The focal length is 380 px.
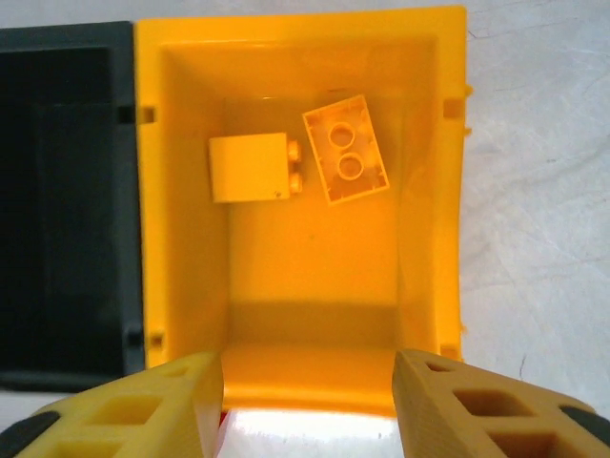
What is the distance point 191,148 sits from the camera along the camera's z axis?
0.165m

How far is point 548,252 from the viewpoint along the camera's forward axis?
0.204m

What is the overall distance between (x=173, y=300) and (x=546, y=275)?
7.67 inches

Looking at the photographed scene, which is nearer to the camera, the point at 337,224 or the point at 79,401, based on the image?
the point at 79,401

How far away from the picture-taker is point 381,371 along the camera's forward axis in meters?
0.193

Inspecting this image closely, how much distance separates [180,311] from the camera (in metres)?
0.159

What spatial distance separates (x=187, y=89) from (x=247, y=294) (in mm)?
118

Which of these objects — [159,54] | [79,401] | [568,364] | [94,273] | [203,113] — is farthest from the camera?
[94,273]

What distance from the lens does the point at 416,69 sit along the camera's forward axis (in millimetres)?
154

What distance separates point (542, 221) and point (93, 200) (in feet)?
0.855

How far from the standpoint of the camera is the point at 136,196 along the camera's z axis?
14.5 cm

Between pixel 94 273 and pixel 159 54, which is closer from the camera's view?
pixel 159 54

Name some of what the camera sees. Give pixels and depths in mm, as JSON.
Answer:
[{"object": "yellow container", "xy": [191, 239], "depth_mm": 168}]

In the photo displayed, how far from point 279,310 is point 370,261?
0.060 metres

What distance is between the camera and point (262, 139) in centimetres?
18.0

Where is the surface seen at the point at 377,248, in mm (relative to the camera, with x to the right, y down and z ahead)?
(44, 10, 211)

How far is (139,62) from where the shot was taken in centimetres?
13.8

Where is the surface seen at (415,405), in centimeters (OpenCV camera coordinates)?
(2.4, 3.7, 7.8)
